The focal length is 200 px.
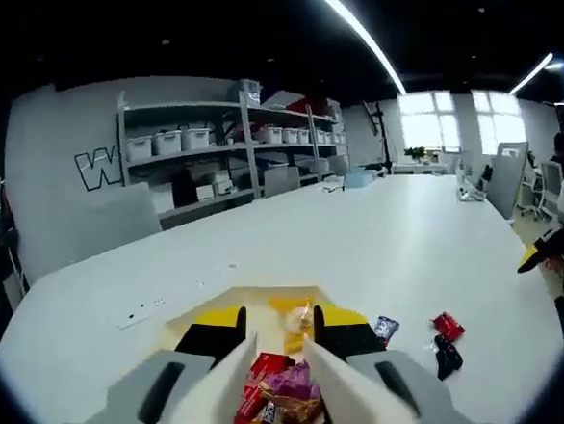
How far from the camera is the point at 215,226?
72.7 centimetres

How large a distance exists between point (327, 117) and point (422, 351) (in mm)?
4210

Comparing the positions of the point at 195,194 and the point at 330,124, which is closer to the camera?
the point at 195,194

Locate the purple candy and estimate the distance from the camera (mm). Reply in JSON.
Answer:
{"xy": [294, 382], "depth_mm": 111}

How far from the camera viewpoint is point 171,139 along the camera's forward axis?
1.689 m

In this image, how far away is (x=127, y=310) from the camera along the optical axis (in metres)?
0.243

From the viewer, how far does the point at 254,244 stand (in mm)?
498

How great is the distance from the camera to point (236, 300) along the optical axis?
0.243 meters

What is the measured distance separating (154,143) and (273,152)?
6.905 feet

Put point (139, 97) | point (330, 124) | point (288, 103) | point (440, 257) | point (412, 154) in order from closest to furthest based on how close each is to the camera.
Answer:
point (440, 257)
point (139, 97)
point (412, 154)
point (288, 103)
point (330, 124)

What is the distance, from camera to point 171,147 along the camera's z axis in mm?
1712

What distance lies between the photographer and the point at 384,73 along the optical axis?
326.0 cm

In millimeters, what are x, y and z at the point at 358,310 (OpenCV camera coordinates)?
(94, 119, 214)

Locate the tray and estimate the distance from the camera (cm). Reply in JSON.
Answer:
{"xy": [217, 301], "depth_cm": 22.9}

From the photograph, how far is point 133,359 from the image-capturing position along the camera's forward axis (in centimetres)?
14.4

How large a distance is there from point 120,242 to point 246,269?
746mm

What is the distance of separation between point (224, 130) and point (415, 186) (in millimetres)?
2636

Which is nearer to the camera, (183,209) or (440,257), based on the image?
(440,257)

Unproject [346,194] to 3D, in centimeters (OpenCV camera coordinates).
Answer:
(32.0, -9.0, 98.0)
